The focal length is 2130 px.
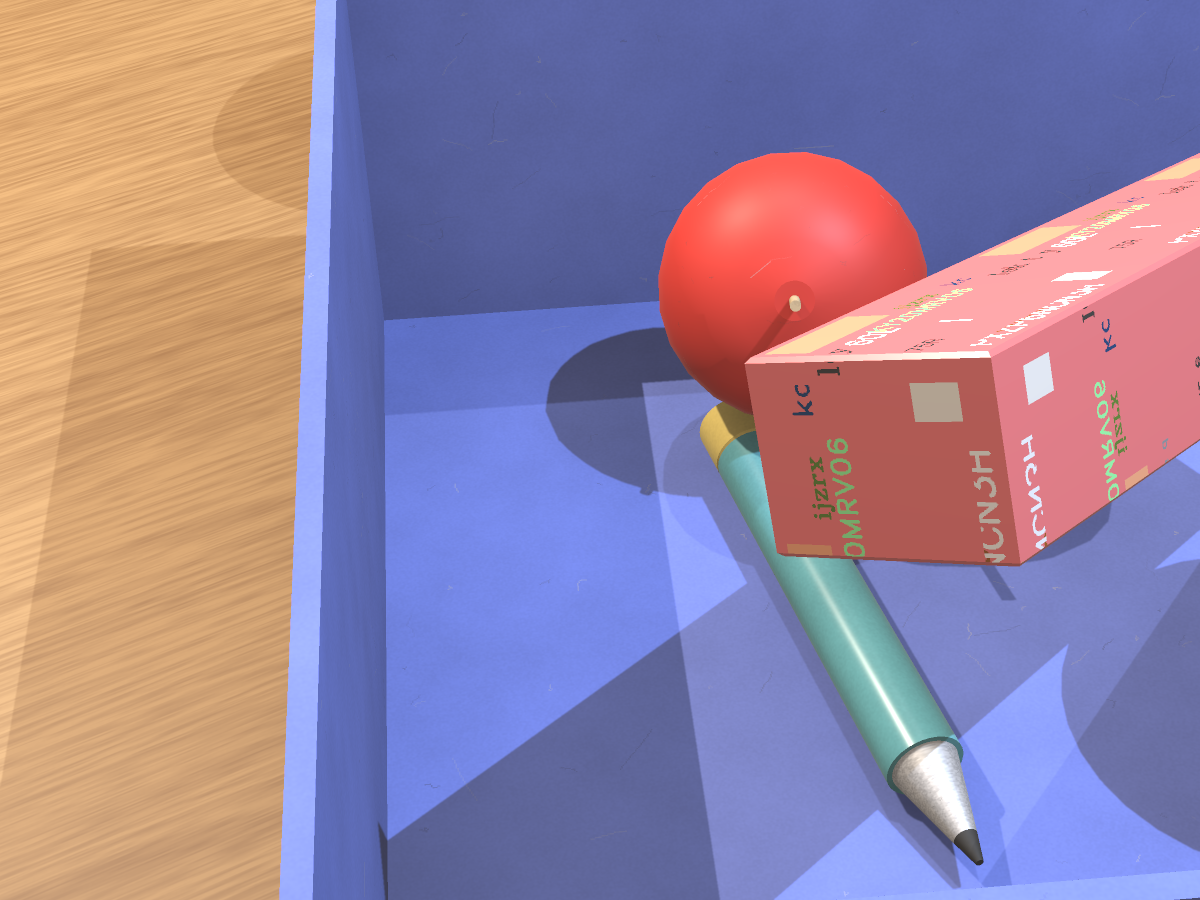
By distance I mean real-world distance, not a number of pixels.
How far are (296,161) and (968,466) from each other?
0.377m

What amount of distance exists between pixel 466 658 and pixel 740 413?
0.305ft

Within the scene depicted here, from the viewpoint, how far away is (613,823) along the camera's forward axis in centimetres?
44.9

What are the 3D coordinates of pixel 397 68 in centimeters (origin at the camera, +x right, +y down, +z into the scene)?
(-5.0, -9.5, 53.2)

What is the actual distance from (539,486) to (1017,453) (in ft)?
0.745

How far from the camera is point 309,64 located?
69.6 centimetres

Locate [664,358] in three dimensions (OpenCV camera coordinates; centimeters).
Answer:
(1.7, -2.4, 56.7)

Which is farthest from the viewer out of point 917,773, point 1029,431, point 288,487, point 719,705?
point 288,487

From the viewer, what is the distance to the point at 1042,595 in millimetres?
497

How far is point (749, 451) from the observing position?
0.512 meters

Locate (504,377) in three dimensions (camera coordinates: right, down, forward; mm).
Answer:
(-25, -19, 563)

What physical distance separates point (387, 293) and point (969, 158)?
15.9 centimetres

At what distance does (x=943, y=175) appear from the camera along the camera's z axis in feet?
1.858

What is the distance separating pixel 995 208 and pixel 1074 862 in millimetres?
203

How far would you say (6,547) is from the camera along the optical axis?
0.526 m

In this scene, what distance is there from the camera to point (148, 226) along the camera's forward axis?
24.76 inches

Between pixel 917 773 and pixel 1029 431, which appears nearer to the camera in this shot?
pixel 1029 431

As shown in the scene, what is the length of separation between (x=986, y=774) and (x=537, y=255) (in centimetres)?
19.5

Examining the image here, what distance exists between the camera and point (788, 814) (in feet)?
1.476

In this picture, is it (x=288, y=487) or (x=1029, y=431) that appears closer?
(x=1029, y=431)

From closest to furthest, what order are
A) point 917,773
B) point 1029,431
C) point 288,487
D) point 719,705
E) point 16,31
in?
point 1029,431 → point 917,773 → point 719,705 → point 288,487 → point 16,31

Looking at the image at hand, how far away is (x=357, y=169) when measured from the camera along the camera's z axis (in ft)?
1.682

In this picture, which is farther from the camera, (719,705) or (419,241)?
(419,241)
